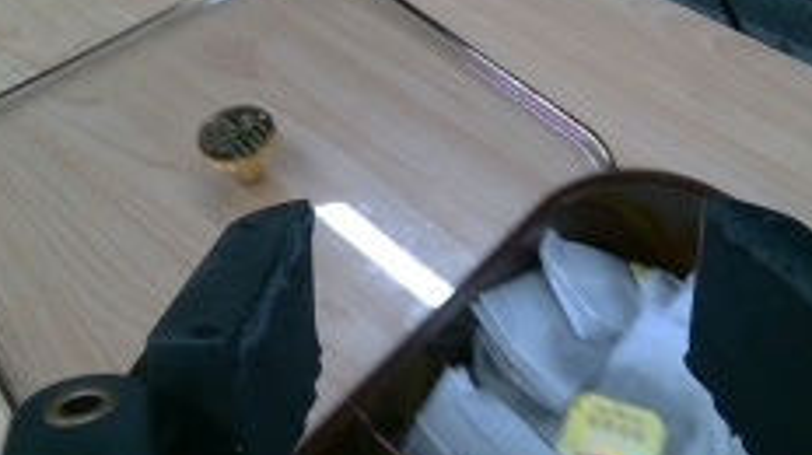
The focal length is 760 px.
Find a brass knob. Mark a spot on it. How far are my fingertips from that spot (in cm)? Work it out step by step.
Where the fingertips would meet: pixel (499, 243), depth ≈ 11.2 cm
Brass knob: pixel (236, 134), depth ≈ 31.5 cm
Ahead = object depth − fingertip depth = 31.5 − 11.2 = 20.3 cm
Right of the fingertips ≈ -9.3 cm
Down from the fingertips ≈ -3.3 cm
Straight-line distance = √(ahead² + right² + down²) = √(20.3² + (-9.3)² + (-3.3)²) = 22.6 cm
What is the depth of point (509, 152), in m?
0.342
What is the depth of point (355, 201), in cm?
32.7
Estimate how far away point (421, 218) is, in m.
0.320
